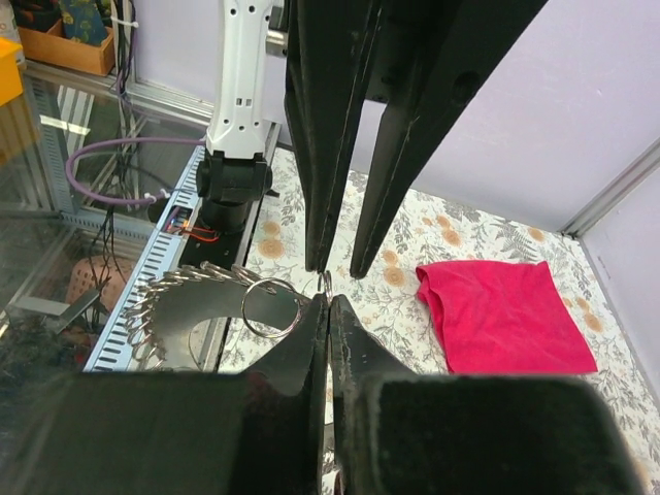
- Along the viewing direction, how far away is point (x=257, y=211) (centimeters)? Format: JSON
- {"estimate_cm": 64.3}
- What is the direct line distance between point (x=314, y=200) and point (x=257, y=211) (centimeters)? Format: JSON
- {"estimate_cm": 51.8}
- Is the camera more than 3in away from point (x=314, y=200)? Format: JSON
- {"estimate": true}
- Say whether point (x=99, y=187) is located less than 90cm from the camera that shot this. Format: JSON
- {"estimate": true}
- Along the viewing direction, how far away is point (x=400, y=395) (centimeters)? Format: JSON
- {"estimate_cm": 3.3}
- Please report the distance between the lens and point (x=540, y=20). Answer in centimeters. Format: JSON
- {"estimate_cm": 64.6}
